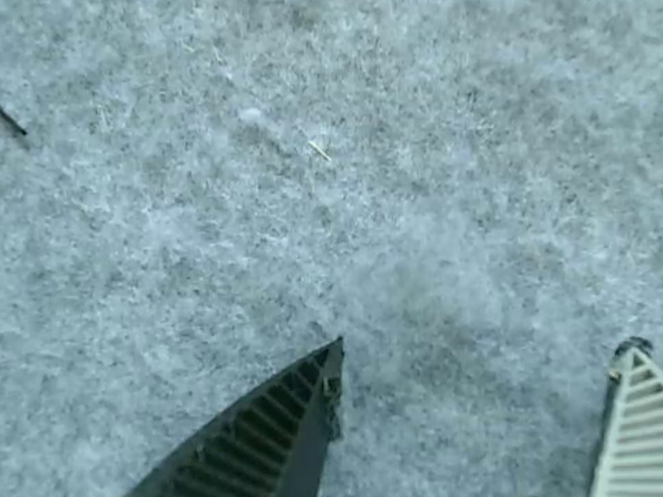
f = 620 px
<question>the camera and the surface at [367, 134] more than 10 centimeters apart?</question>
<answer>Yes.</answer>
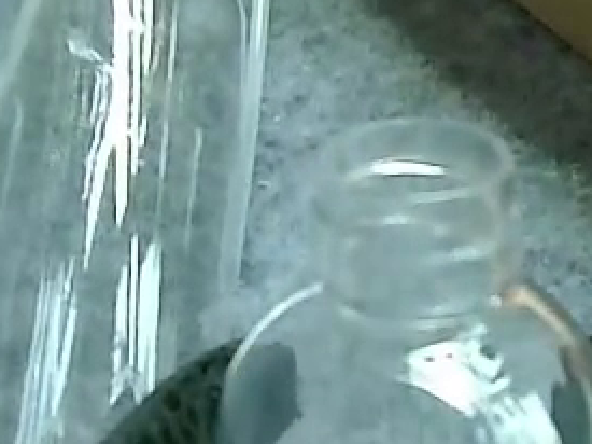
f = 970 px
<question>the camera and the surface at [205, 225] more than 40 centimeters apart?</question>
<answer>No.</answer>
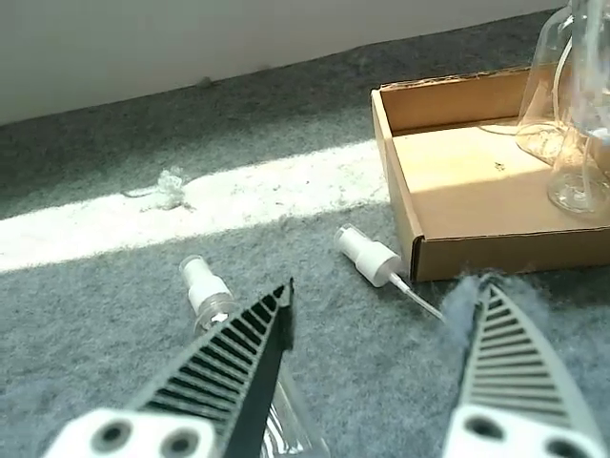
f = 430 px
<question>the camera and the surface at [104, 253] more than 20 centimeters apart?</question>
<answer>Yes.</answer>
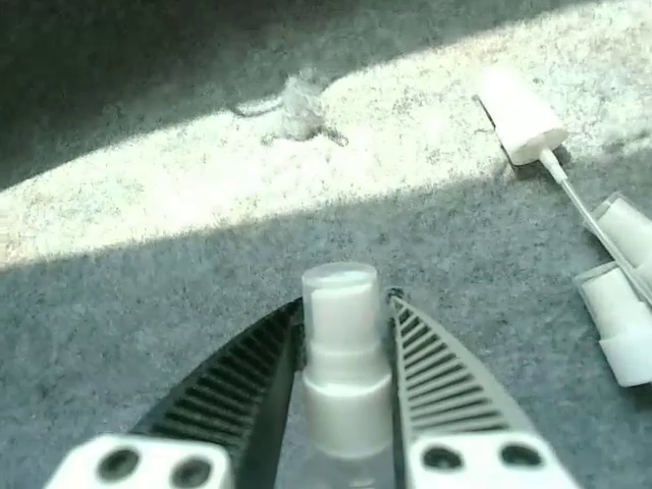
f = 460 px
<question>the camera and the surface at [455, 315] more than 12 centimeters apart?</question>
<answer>Yes.</answer>
